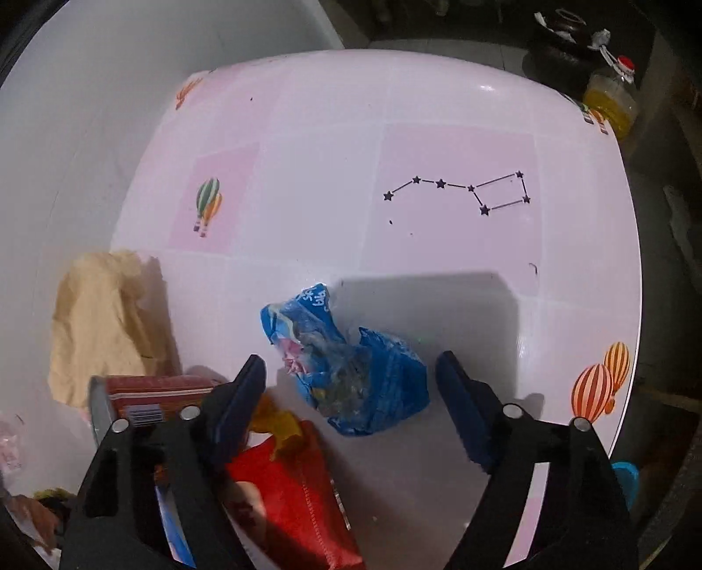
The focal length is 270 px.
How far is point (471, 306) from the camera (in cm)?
12.3
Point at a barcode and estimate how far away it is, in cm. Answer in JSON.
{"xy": [145, 415], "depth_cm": 9.7}
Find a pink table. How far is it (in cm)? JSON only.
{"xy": [438, 131], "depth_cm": 14.1}
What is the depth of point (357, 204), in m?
0.153
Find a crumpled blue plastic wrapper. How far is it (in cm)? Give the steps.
Position in the image: (351, 376)
Endpoints: (304, 398), (371, 330)
Span in the image = √((371 − 304)² + (398 − 330)²) = 95 px
True span ≈ 3.9 cm
Depth = focal length × true span ÷ span in the image = 270 × 3.9 ÷ 95 = 11.1 cm
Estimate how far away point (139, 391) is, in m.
0.103
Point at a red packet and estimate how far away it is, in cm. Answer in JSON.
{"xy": [298, 482], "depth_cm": 11.4}
